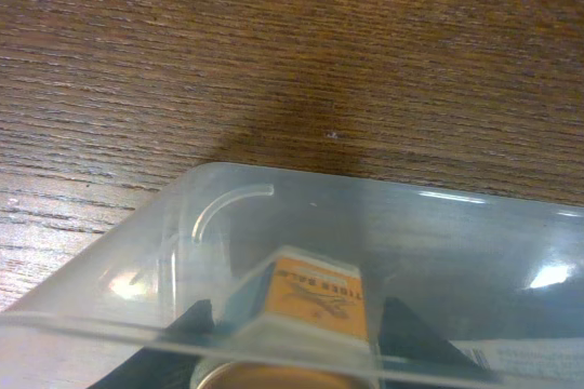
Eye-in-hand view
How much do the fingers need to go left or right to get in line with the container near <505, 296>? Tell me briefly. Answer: 6.5 centimetres right, roughly.
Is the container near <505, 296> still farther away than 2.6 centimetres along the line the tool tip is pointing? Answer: no
